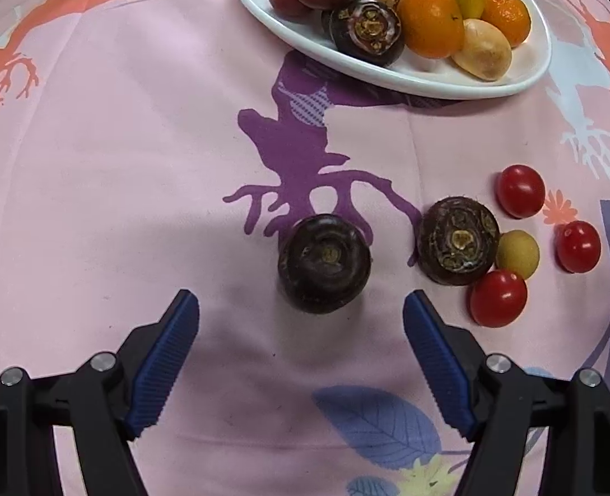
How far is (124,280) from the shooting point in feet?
0.51

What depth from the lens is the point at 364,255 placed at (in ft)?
0.49

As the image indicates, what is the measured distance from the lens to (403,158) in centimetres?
17.8

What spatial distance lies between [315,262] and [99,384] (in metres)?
0.10

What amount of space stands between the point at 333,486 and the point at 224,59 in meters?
0.25

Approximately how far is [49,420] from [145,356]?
0.116 feet

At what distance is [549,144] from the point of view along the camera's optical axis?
192 mm

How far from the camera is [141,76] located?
0.18m

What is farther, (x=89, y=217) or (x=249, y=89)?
(x=249, y=89)

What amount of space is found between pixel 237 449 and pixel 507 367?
0.12 metres

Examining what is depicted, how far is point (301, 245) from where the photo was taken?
0.15m

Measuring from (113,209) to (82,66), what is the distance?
0.407 feet

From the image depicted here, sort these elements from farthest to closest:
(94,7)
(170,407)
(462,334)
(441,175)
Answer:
(94,7), (441,175), (170,407), (462,334)

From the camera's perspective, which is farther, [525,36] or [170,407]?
[525,36]

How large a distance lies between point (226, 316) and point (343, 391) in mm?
65

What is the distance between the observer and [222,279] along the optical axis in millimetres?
160

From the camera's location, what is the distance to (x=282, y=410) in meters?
0.15

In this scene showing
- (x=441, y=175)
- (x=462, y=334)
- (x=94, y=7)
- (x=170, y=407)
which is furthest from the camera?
(x=94, y=7)

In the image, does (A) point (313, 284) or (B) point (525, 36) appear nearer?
(A) point (313, 284)

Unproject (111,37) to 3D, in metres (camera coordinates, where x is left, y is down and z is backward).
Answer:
(0.146, -0.152, -0.191)

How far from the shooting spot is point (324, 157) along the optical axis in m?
0.17

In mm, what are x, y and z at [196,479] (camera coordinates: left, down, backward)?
(51, 115, -135)

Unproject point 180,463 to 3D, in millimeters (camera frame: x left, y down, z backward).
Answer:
(59, 107, -137)
